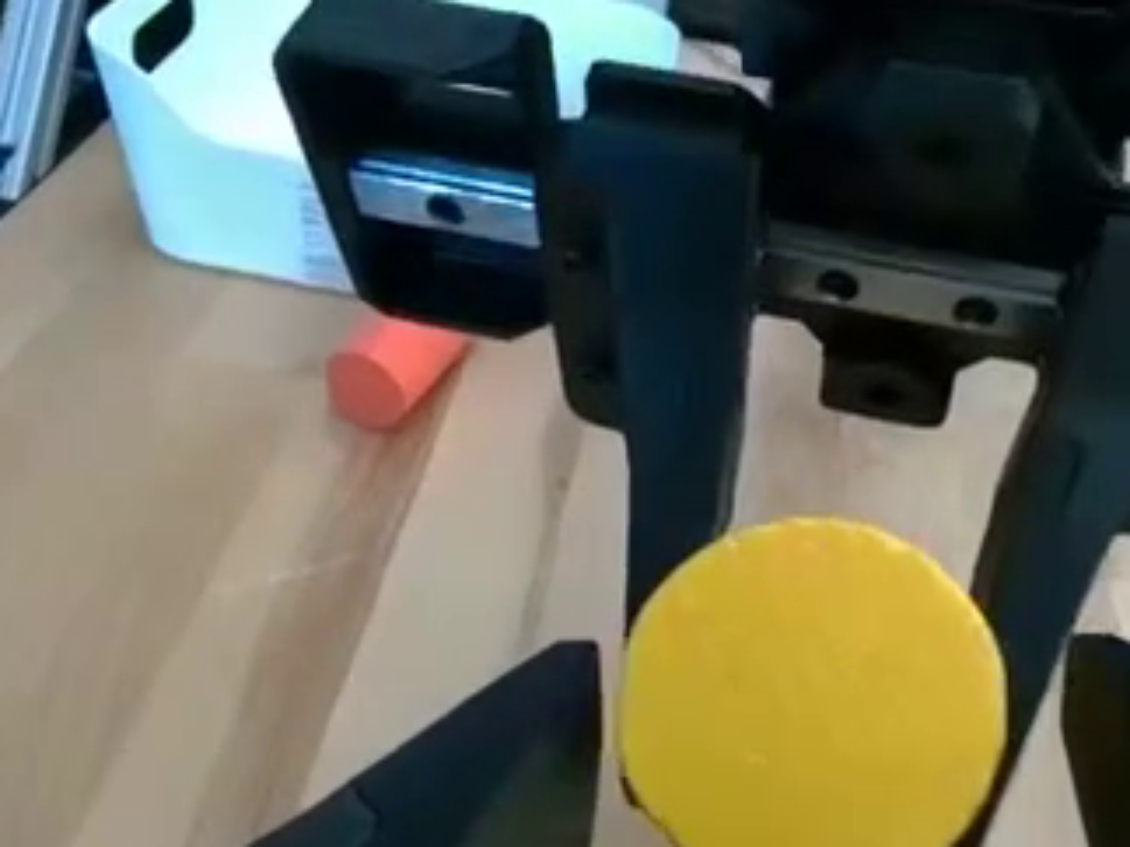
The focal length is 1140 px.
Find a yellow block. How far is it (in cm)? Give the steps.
Location: (809, 687)
Edges: (620, 708), (1002, 708)
Apparent size = 1002 - 620 = 382 px
True size ≈ 3.0 cm
Distance = focal length · true size / apparent size = 1140 · 3.0 / 382 = 9.0 cm
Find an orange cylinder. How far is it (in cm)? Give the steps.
Location: (390, 362)
Edges: (356, 332), (421, 396)
Apparent size = √((421 - 356)² + (396 - 332)²) = 91 px
True size ≈ 2.9 cm
Distance = focal length · true size / apparent size = 1140 · 2.9 / 91 = 36.3 cm
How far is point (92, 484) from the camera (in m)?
0.34
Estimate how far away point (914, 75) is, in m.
0.14
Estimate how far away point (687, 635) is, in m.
0.09
